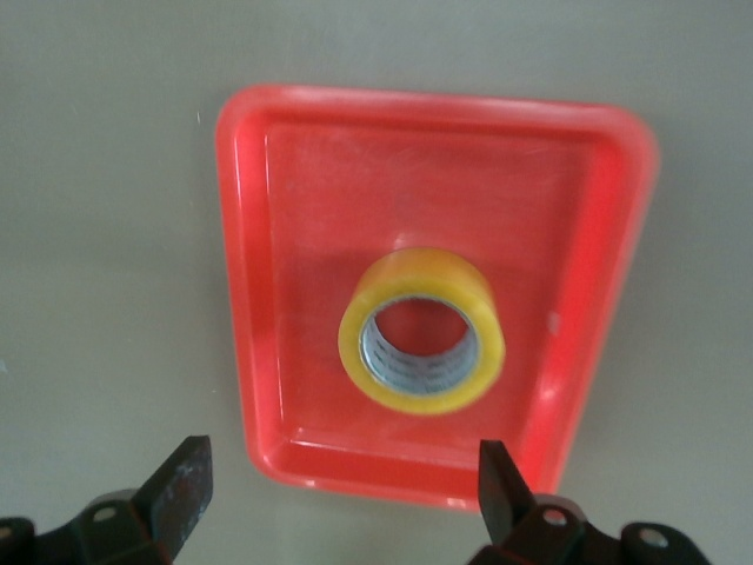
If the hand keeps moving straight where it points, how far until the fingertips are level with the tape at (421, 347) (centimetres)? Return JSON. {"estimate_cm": 20.1}
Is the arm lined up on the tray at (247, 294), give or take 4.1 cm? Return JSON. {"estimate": false}
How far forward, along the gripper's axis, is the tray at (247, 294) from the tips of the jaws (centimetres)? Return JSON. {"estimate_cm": 17.4}
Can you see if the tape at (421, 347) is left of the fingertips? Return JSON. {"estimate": false}
